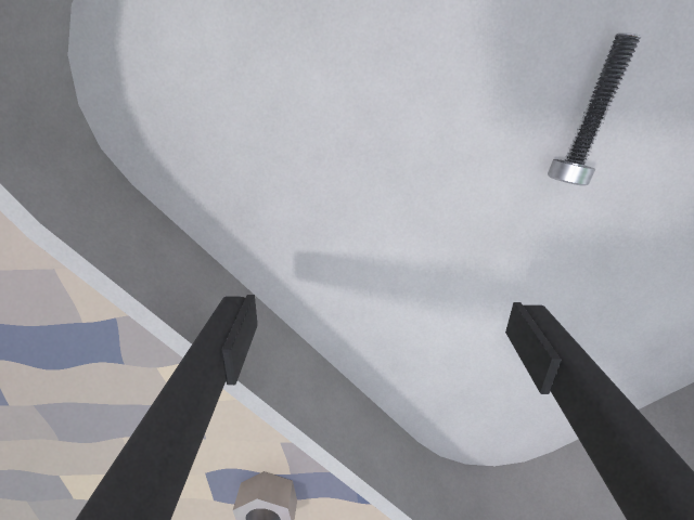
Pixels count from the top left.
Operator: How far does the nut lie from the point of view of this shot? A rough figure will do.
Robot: 17 centimetres
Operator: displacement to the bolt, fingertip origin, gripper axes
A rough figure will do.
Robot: 6 centimetres right, 5 centimetres up, 2 centimetres forward
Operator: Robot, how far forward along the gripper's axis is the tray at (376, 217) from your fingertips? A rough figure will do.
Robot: 3 centimetres
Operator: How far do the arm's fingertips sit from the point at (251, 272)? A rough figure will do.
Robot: 5 centimetres
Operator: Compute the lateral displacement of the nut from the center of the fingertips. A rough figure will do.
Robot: 5 centimetres left
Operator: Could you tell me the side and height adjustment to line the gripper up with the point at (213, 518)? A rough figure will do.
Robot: 8 centimetres left, 15 centimetres down
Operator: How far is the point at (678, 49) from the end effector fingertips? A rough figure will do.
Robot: 11 centimetres
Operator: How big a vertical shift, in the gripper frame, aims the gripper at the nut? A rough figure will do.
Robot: 11 centimetres down
